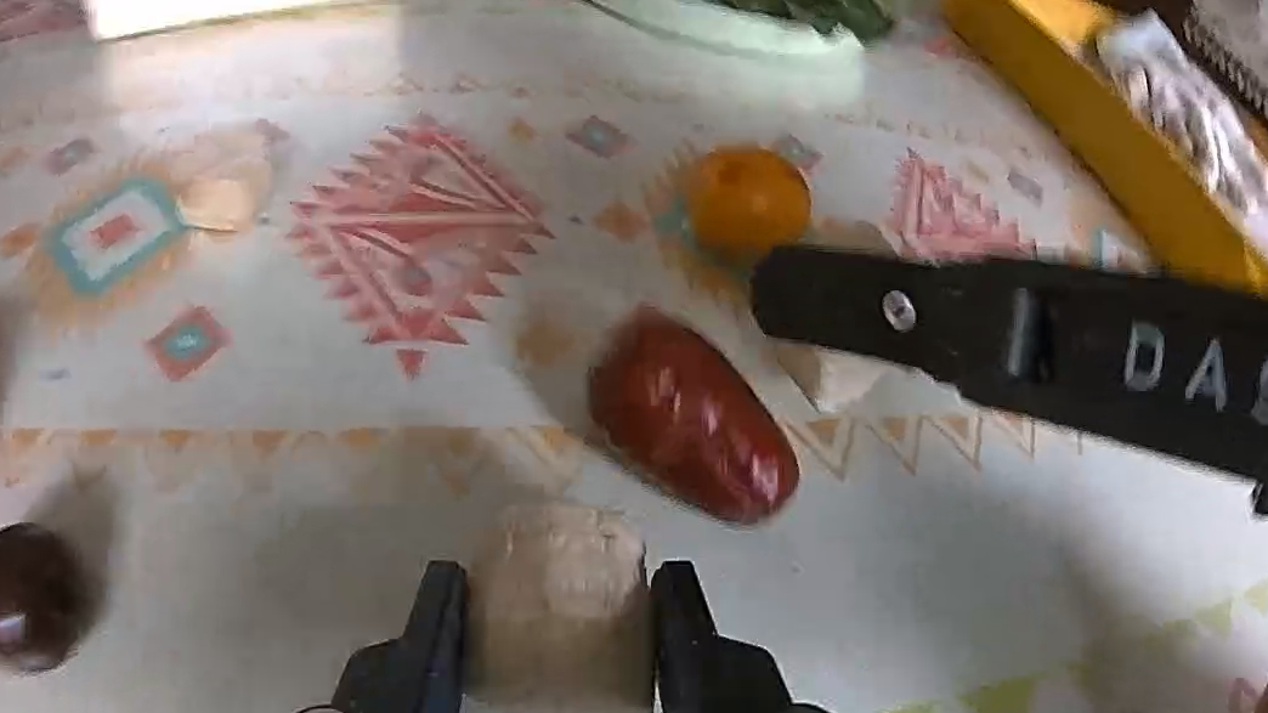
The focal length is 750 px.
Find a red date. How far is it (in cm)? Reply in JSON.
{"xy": [691, 413], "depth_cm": 13.0}
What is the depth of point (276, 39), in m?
0.258
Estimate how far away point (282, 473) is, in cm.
14.3
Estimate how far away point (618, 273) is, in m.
0.190
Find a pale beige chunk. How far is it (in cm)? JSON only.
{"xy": [556, 627], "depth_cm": 10.7}
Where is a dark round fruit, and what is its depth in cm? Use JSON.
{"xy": [24, 598], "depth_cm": 9.9}
